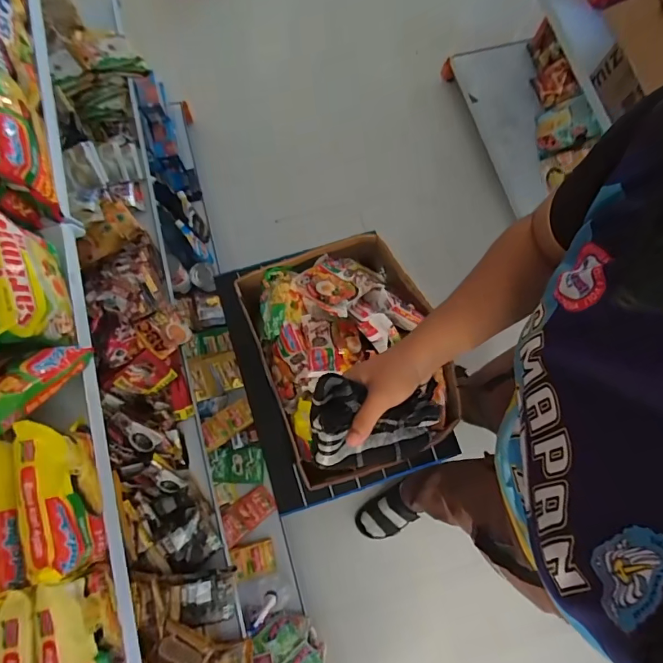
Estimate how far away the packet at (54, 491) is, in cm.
38.1
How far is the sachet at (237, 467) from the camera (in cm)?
115.3
